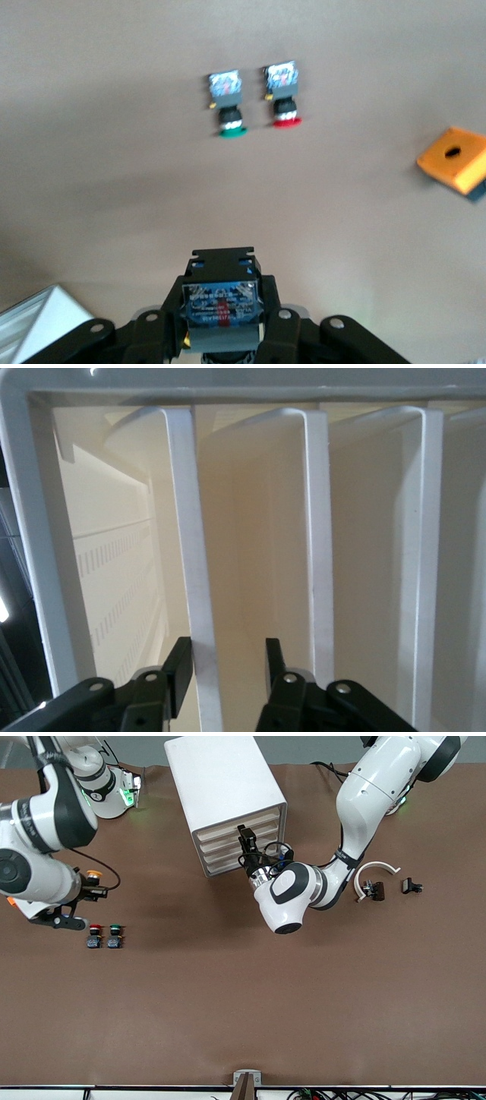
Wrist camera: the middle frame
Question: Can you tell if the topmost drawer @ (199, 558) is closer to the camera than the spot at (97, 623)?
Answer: Yes

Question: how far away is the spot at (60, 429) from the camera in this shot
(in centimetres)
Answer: 14.1

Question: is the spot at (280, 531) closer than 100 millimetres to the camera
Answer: No

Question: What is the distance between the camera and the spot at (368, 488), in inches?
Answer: 8.3

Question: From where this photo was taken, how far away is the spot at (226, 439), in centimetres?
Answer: 19.7

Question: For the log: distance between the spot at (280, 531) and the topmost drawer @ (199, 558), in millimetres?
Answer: 92

